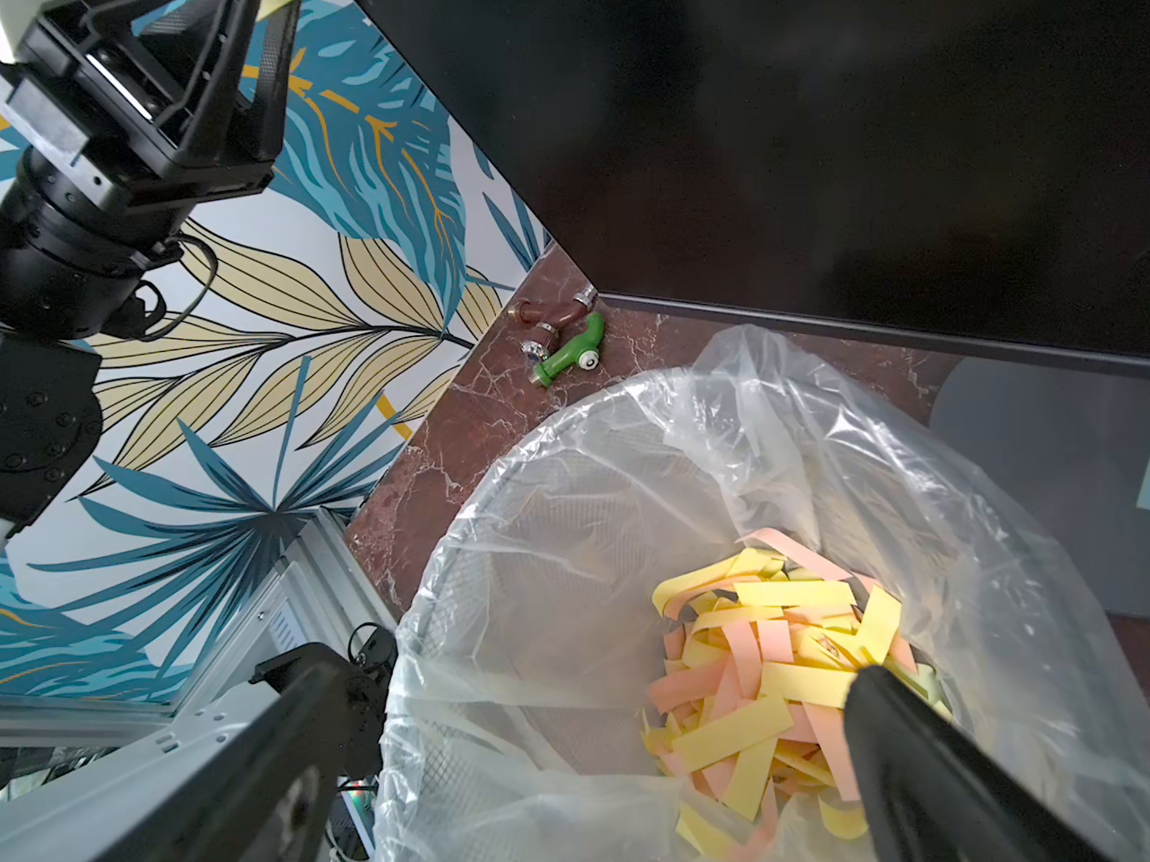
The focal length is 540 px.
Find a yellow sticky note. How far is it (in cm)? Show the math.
Location: (762, 720)
Opposite edges: (681, 757), (787, 708)
Span in pixels = √((787 − 681)² + (757 − 708)²) = 117 px
Actual span ≈ 7.3 cm
Distance from the camera = focal length × actual span / span in pixels = 540 × 7.3 / 117 = 33.7 cm
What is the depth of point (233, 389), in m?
0.588
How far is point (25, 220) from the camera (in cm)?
23.9
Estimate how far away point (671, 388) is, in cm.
22.1
